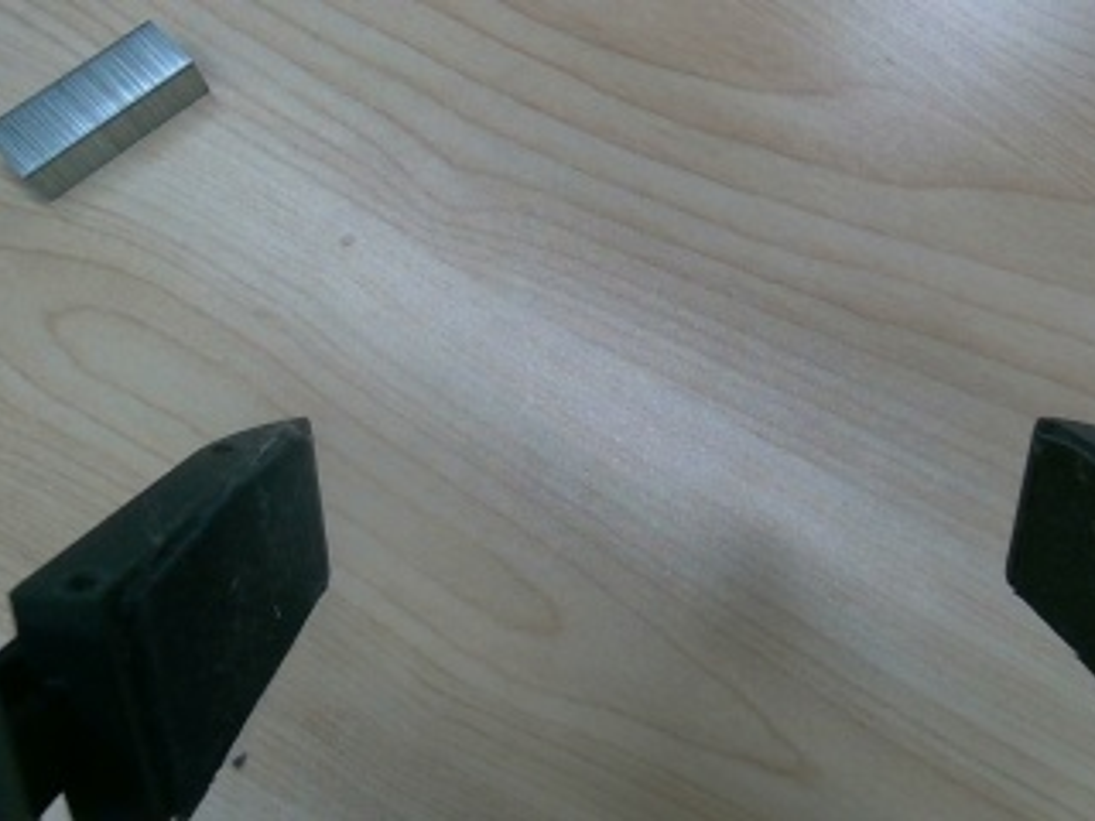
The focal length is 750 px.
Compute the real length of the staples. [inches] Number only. 1.4
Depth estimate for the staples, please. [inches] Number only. 5.2
